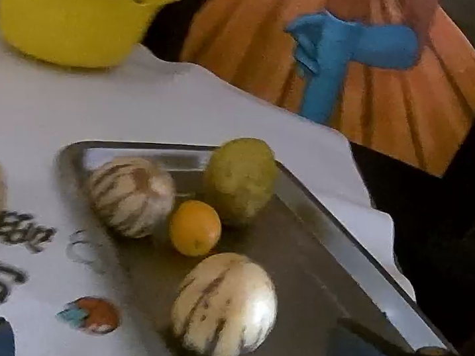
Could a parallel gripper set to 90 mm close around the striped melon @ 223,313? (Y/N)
Y.
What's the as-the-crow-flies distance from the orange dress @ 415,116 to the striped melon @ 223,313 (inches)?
Around 32.3 in.
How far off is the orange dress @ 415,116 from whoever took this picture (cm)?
Around 86.6 cm.
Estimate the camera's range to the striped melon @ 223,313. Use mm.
Around 223 mm.
